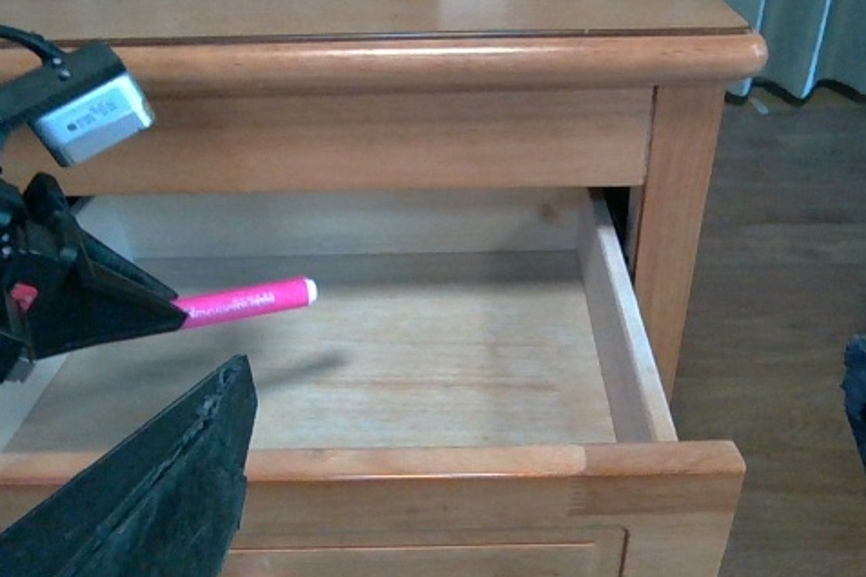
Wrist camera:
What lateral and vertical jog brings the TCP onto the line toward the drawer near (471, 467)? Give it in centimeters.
1.1 centimetres to the left, 13.3 centimetres down
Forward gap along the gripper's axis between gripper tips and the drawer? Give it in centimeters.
~9.7 centimetres
